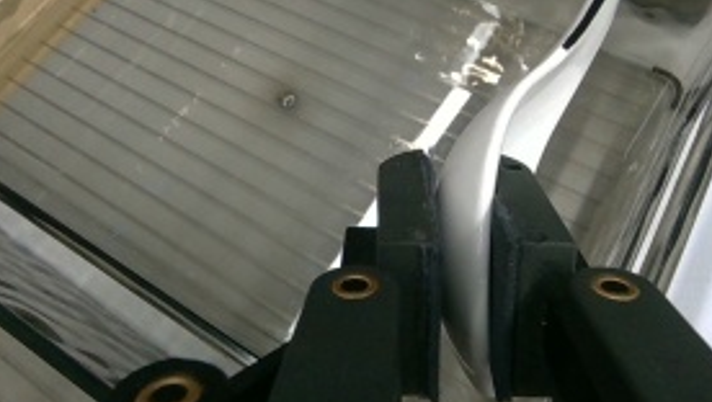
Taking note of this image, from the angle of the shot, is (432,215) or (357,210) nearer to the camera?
(432,215)

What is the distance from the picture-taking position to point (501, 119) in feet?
0.35

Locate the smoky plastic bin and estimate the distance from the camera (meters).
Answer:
(176, 109), 0.225 meters

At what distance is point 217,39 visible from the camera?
0.23 metres

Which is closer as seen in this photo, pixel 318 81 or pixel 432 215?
pixel 432 215

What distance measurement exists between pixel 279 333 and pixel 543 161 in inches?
4.17

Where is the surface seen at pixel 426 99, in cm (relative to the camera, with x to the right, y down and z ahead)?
(2.7, -3.8, 20.7)

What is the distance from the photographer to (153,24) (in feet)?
0.80

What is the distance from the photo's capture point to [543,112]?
116 millimetres

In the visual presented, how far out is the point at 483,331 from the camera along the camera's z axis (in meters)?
0.09

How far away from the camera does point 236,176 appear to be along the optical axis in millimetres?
209

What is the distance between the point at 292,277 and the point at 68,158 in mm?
105

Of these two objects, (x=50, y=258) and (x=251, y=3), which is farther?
(x=251, y=3)

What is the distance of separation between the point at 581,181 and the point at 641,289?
126mm

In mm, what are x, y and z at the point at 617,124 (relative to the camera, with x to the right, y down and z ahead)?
(93, -27, 190)

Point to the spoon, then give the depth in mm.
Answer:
[535,99], 116 mm

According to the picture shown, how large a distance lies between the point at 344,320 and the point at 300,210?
0.14 m

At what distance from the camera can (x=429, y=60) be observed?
0.696ft

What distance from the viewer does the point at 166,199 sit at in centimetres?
21.1
